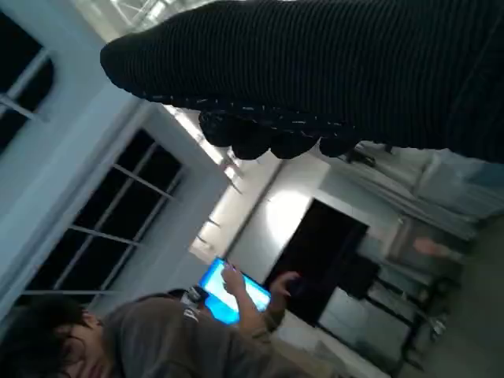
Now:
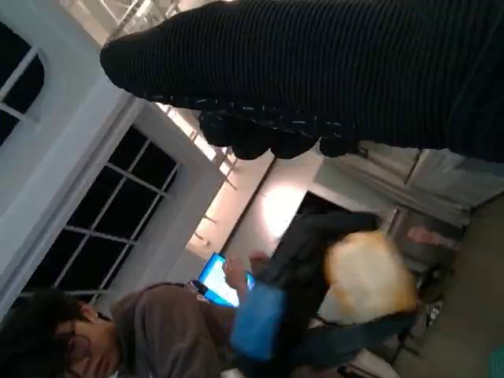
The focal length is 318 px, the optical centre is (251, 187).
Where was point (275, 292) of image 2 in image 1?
moved
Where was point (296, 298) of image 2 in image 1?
moved
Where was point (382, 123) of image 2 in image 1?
on the gripper
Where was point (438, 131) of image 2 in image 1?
on the gripper
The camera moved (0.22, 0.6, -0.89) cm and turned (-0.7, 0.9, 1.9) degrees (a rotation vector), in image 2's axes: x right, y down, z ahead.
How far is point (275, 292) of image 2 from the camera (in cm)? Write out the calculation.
Match in image 1: it moved, so can't triangulate
Depth: about 19.3 cm
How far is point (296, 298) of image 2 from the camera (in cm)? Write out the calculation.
Match in image 1: it moved, so can't triangulate
Depth: about 19.6 cm
